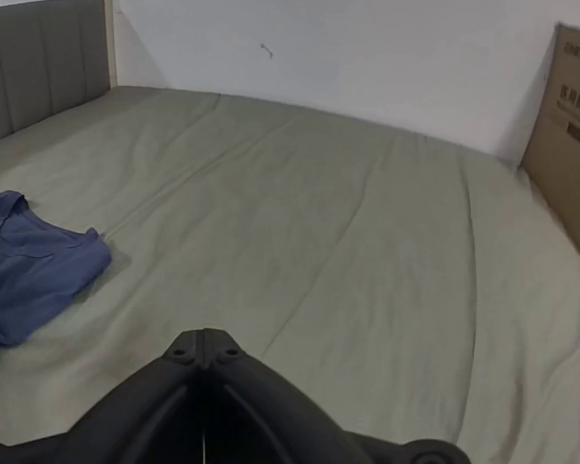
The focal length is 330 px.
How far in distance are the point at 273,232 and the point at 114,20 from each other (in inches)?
41.49

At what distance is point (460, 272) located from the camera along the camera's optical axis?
0.47 metres

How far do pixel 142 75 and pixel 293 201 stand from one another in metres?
0.88

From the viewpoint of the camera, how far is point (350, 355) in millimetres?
334

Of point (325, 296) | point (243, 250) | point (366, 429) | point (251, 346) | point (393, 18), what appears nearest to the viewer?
point (366, 429)

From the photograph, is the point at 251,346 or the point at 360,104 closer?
the point at 251,346

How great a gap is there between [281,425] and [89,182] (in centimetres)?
56.2

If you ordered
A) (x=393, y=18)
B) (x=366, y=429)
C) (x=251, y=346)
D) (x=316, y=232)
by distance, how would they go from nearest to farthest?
(x=366, y=429) < (x=251, y=346) < (x=316, y=232) < (x=393, y=18)

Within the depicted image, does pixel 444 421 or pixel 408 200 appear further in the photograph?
pixel 408 200

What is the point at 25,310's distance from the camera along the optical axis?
0.27m

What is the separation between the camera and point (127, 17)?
89.0 centimetres

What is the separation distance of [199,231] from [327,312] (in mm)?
207

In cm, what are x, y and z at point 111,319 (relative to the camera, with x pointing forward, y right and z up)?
(30.4, -18.4, -9.8)

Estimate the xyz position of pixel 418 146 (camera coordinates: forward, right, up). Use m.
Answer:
(0.875, 0.371, 0.227)

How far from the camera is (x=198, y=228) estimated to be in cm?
44.9

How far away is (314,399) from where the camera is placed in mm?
289

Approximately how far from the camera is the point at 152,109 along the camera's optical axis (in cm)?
81.8

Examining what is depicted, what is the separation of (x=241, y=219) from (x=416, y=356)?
305 millimetres

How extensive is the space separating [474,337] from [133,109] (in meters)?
0.94

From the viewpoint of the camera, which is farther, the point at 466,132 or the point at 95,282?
the point at 466,132

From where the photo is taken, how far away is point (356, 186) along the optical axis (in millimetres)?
623

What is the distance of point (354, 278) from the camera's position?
0.43 metres

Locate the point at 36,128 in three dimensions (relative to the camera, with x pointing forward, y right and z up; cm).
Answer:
(65.1, -66.2, 27.2)
